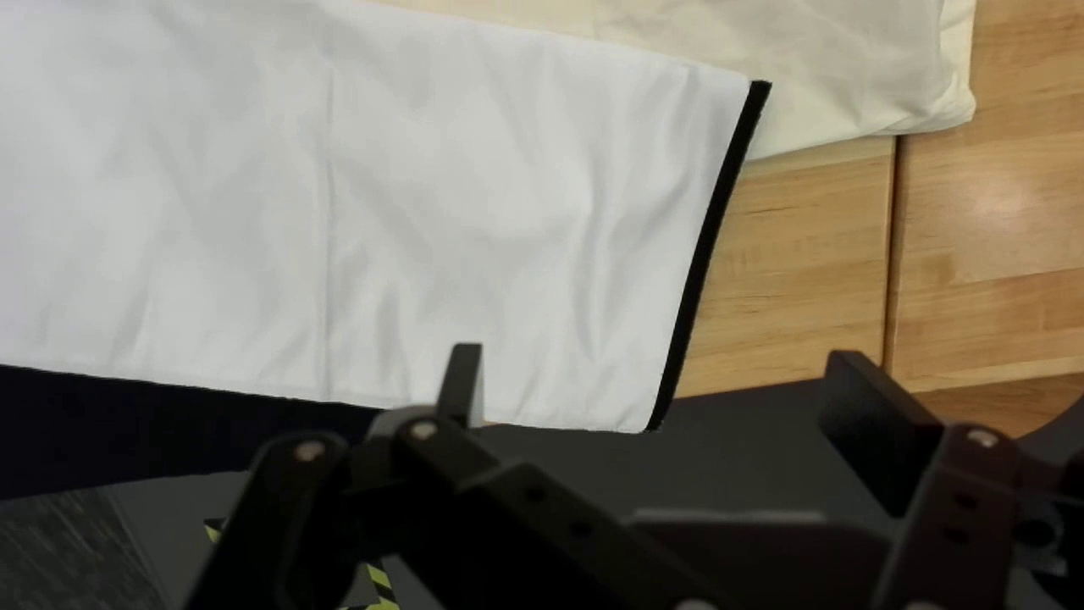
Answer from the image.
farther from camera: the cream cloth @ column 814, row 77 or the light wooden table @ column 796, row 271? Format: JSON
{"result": "light wooden table"}

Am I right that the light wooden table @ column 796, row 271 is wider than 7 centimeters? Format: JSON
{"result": true}

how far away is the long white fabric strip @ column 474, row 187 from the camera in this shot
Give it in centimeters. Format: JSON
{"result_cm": 43}

